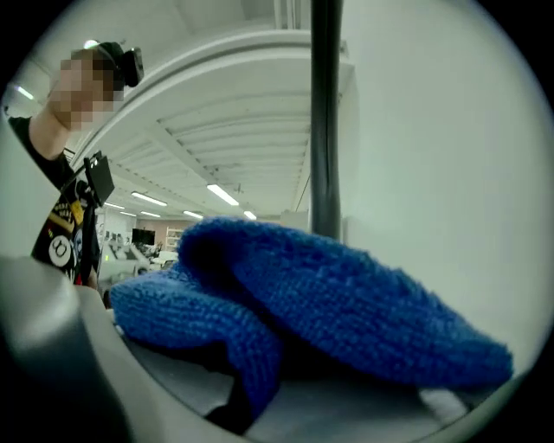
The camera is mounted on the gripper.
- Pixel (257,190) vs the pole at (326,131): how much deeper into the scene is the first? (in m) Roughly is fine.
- 3.0 m
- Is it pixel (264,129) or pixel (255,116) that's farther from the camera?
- pixel (264,129)
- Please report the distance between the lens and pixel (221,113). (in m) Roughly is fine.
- 1.1 m
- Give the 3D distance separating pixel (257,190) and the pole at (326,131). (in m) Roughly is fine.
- 3.2 m
